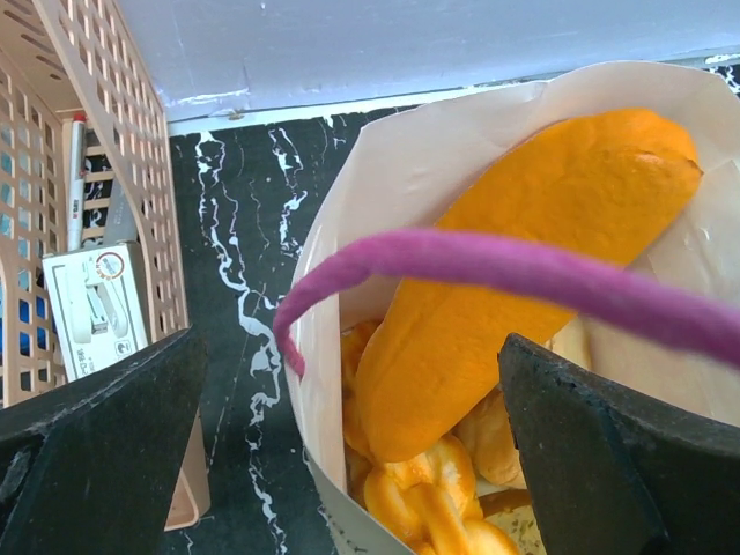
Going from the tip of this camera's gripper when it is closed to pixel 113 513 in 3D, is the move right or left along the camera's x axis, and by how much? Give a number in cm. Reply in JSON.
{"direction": "left", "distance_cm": 4.4}

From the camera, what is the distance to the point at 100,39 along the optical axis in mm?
266

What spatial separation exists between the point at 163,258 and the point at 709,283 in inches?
11.95

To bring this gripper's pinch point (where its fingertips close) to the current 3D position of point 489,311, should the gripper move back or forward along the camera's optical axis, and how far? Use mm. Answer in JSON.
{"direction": "forward", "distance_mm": 55}

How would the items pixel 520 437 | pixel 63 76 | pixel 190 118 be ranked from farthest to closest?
pixel 190 118, pixel 63 76, pixel 520 437

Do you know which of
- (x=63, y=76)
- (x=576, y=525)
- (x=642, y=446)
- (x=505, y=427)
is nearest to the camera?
(x=642, y=446)

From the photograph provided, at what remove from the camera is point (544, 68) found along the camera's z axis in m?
0.475

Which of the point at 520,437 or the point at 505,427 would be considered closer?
the point at 520,437

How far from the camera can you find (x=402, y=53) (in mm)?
421

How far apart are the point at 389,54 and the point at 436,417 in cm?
31.1

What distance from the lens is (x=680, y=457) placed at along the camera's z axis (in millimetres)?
66

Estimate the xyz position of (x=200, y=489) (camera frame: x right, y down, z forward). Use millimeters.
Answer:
(-109, 137, 316)

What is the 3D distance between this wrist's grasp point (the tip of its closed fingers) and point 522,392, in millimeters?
50

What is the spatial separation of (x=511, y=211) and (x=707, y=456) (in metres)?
0.126

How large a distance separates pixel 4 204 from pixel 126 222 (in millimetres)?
89

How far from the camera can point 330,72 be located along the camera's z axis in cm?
42.2

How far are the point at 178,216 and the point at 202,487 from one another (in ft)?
0.667

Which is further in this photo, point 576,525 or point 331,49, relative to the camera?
point 331,49

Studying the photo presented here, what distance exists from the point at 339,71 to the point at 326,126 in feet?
0.153

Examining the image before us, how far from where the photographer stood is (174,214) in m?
0.386

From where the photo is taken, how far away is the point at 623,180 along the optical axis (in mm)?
160

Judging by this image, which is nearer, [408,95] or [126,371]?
[126,371]

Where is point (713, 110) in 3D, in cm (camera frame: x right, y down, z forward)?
(11.8, -5.7, 17.3)

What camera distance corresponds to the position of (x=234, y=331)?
373 millimetres

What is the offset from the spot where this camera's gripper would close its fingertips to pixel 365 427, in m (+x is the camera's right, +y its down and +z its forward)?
(0.004, 0.057, 0.107)

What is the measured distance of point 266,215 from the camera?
40.2 cm

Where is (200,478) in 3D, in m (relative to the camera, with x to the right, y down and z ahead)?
(-0.111, 0.131, 0.321)
